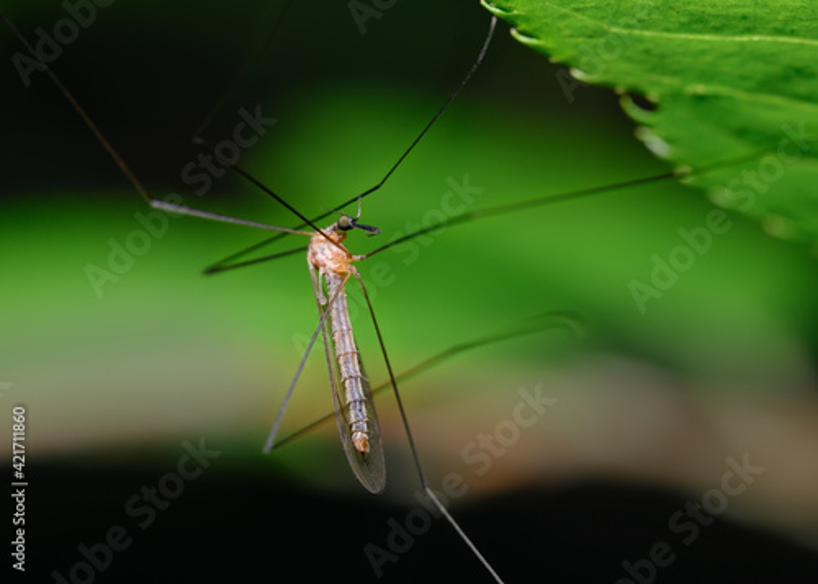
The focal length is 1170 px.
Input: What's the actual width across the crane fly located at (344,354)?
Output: 0.3 centimetres
